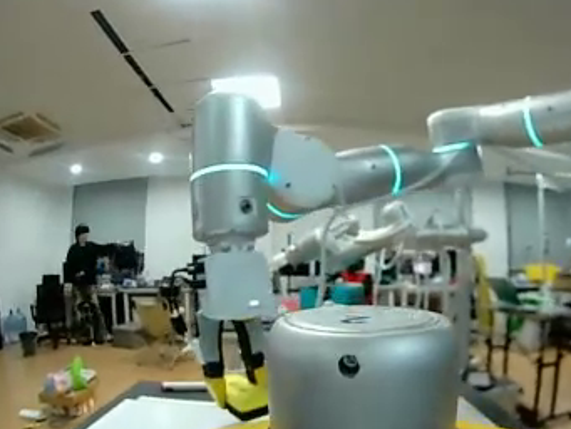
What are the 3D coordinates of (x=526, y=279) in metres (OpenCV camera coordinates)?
(3.215, 0.794, 3.920)

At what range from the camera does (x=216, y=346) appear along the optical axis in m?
0.422

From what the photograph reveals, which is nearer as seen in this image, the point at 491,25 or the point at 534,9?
the point at 534,9

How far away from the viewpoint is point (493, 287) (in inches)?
84.15

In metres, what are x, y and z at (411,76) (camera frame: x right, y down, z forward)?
(1.016, -1.244, 2.805)

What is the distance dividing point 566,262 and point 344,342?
5.390 m

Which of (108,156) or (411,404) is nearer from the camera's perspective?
(411,404)

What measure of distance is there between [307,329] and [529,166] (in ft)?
16.415

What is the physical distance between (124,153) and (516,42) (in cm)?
467.5

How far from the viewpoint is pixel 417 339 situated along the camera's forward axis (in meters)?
0.068

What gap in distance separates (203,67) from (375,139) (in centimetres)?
226.3

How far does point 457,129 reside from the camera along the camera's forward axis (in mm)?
632

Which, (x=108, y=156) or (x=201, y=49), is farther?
(x=108, y=156)

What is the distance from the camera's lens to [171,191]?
5.168m

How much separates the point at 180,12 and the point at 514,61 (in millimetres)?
2487

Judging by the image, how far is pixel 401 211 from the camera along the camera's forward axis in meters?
1.450

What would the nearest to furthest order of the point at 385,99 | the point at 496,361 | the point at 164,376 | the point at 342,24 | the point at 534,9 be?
the point at 534,9 → the point at 342,24 → the point at 496,361 → the point at 164,376 → the point at 385,99

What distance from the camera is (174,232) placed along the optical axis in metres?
5.057

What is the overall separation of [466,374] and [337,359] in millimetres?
2183

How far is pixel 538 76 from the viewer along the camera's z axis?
2285mm

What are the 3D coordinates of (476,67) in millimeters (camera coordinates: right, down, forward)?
(1473, -1288, 2461)

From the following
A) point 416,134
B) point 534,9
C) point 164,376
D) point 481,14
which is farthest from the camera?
point 416,134

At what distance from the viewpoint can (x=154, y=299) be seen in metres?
4.659
